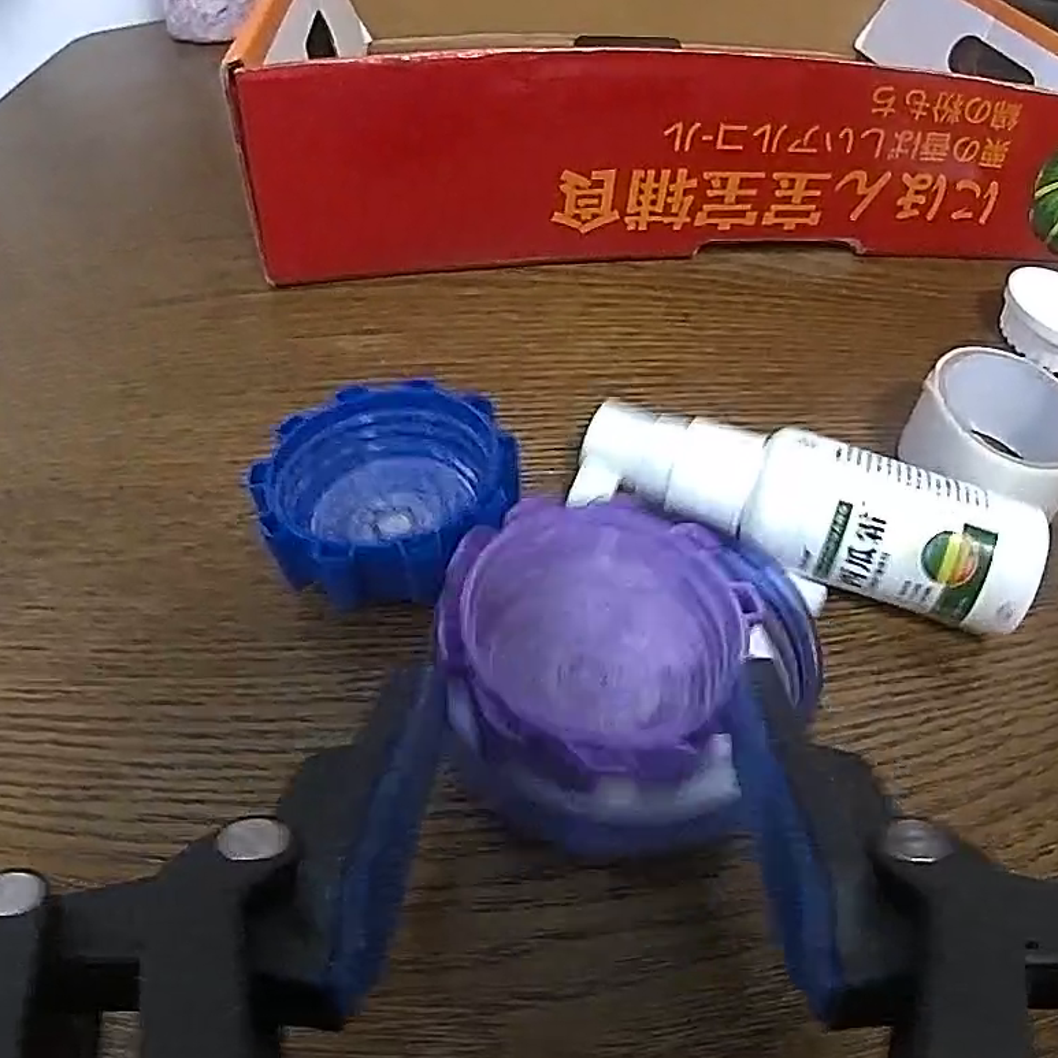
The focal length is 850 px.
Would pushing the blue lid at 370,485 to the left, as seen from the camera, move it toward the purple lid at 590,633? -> no
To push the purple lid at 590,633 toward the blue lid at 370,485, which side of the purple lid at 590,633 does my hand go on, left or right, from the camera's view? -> right
